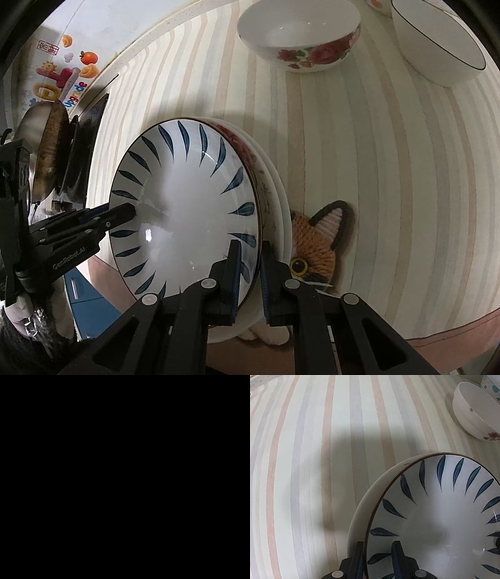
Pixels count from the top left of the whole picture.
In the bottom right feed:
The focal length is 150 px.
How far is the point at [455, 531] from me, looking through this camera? 13.3 cm
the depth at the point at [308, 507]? 15.6 cm
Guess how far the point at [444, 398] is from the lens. 23.8 cm
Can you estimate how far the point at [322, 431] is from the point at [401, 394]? 14.3 cm
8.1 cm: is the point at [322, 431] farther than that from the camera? yes
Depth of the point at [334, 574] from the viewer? 6.5 cm
